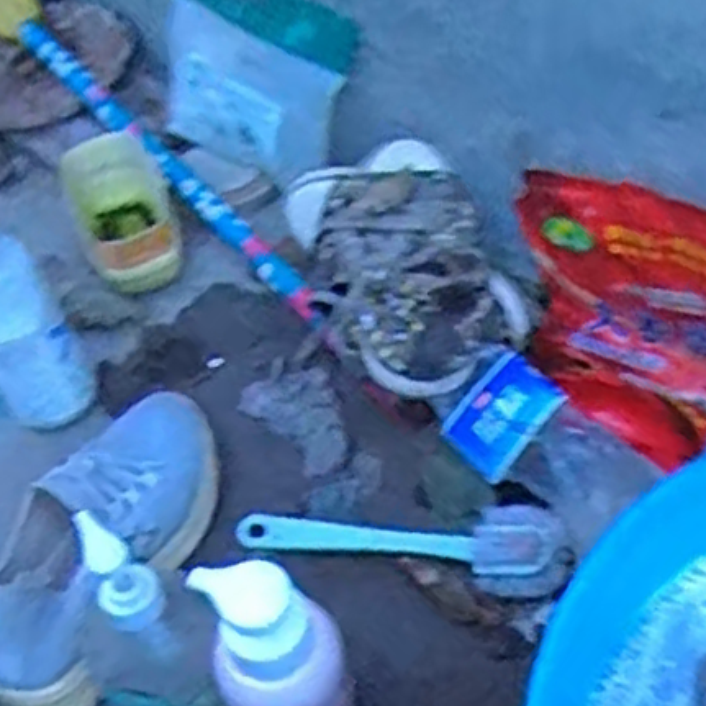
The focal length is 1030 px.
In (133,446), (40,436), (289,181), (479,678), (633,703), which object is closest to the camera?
(633,703)

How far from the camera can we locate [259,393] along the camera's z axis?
766 mm

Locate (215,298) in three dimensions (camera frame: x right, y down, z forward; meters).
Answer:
(-0.116, -0.046, 0.873)

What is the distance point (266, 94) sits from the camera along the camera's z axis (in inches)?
34.29

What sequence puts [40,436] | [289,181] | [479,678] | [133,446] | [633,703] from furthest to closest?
[289,181], [40,436], [133,446], [479,678], [633,703]

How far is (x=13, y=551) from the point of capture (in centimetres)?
63.2

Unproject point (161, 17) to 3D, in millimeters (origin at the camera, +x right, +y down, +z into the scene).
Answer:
(-178, -313, 969)

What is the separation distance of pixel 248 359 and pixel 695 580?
16.05 inches

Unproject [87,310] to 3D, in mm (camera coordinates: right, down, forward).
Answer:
(-216, -34, 841)

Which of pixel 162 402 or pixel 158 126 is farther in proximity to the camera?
pixel 158 126

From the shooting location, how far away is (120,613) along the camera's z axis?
1.758 ft

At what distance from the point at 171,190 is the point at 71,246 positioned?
0.102 metres

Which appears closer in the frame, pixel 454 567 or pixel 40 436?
pixel 454 567

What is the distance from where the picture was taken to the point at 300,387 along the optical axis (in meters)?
0.769

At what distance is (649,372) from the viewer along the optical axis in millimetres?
753

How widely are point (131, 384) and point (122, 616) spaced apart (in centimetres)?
28.7

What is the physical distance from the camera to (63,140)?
977 millimetres

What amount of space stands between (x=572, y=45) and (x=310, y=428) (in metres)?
0.314

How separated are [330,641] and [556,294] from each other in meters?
0.365

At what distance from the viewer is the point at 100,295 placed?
2.857ft

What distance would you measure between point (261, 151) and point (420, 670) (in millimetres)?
476

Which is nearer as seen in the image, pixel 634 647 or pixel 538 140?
pixel 634 647

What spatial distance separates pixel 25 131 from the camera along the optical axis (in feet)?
3.338
